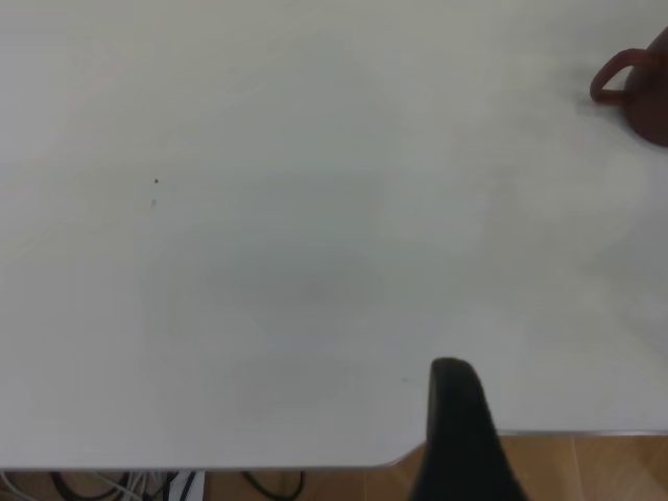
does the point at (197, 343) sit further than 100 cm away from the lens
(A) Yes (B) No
B
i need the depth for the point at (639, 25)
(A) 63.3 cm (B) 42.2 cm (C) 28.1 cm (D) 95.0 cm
A
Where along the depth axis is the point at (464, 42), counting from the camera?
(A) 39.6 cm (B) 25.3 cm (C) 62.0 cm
C
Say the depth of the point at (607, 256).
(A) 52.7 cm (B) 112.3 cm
A
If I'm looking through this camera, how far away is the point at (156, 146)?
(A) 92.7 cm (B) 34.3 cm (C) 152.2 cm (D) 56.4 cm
D
